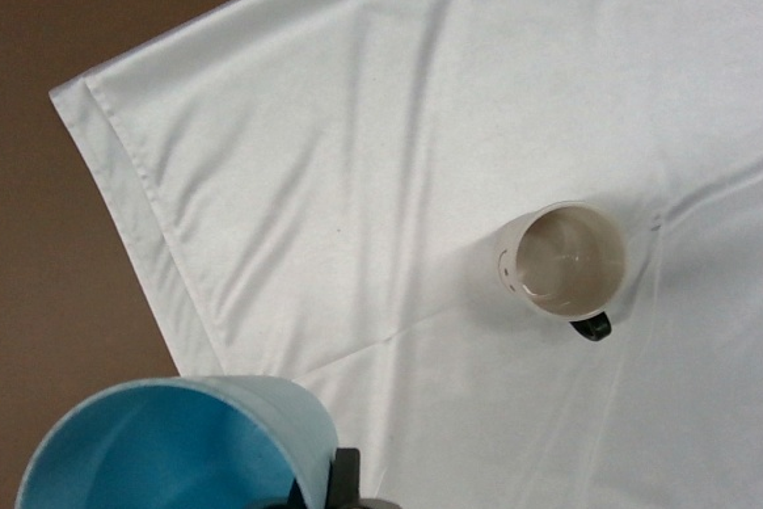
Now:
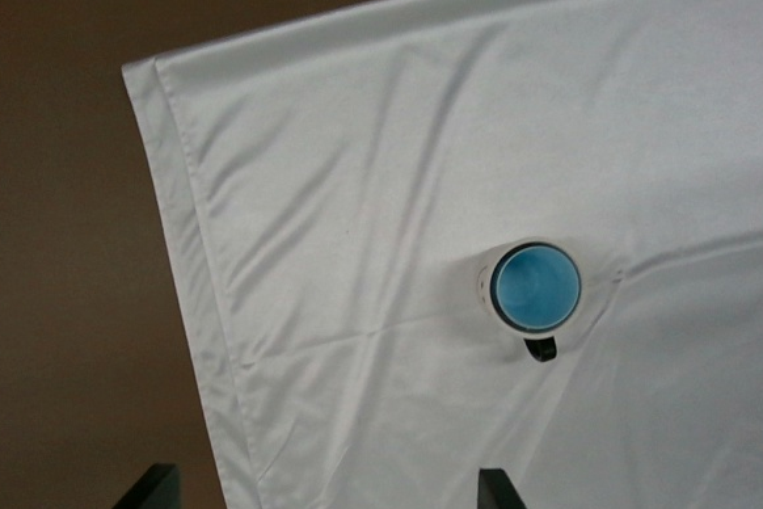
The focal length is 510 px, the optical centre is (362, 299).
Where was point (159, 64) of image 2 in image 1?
[90, 82]
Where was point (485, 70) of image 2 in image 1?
[461, 15]
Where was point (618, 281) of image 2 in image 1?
[656, 228]
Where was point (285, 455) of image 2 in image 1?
hidden
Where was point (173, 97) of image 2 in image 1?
[114, 116]
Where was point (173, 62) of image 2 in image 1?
[105, 76]
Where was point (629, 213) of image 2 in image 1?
[657, 147]
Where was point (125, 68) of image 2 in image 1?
[53, 94]
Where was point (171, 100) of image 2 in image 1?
[112, 119]
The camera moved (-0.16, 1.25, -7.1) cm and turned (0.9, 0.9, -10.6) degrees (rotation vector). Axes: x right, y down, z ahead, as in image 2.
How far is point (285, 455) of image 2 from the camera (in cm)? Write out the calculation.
In image 1: hidden, so can't triangulate
Depth by eye: about 58.4 cm
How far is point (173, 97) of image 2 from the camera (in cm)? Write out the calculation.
In image 1: (114, 116)
Lens distortion: small
Corrected for the turn = (114, 116) rotated by (-0.9, -0.9, 10.6) degrees = (143, 81)
Shift in x = 143 - 173 = -30 px
Pixels from centre = 143 - 362 = -219 px
Depth = (focal length * move right - pixels from centre * move ahead) / shift = (510 * (-0.16) - (-219) * (-7.1)) / (-30) = (-81.6 - 1554.9) / (-30) = -1636.5 / (-30) = 54.5 cm
